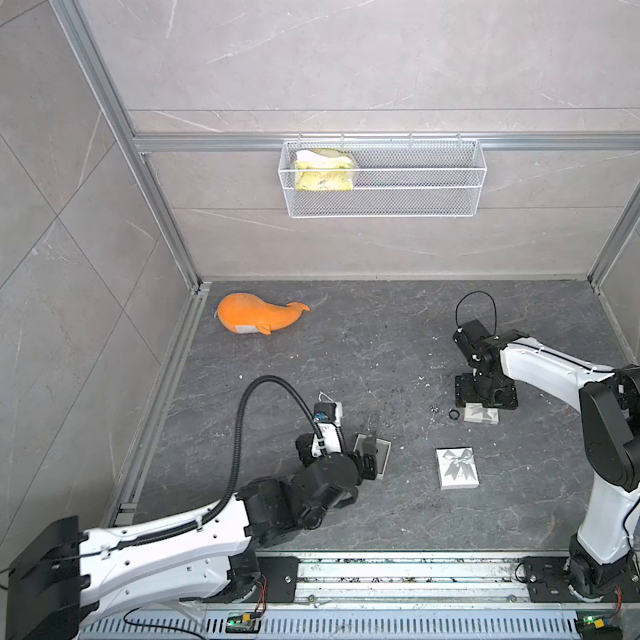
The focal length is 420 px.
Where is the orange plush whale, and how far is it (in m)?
(246, 313), 1.056 m
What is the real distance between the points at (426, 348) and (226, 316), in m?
0.510
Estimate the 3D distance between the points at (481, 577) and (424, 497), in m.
0.166
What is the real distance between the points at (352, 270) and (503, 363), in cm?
65.6
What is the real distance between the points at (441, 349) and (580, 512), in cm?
45.4
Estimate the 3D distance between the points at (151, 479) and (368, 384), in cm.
50.0
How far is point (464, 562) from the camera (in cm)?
78.3
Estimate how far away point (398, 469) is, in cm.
88.9
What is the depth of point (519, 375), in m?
0.670
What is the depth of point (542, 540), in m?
0.797
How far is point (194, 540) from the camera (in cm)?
50.3
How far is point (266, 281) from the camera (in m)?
1.234
